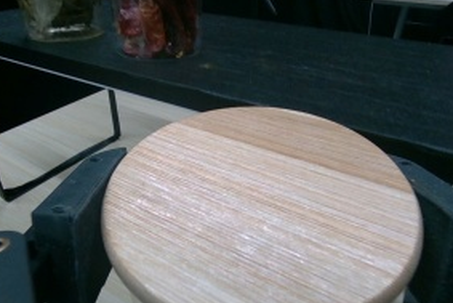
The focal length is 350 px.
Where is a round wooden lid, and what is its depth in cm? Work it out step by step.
Pixel: (263, 225)
Endpoints: (103, 222), (420, 222)
Size in the image = 420 - 103 = 317 px
True size: about 5.4 cm
Depth = focal length * true size / size in the image = 350 * 5.4 / 317 = 6.0 cm
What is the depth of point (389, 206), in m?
0.06
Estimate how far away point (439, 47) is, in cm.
28.9
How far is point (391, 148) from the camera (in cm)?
15.6
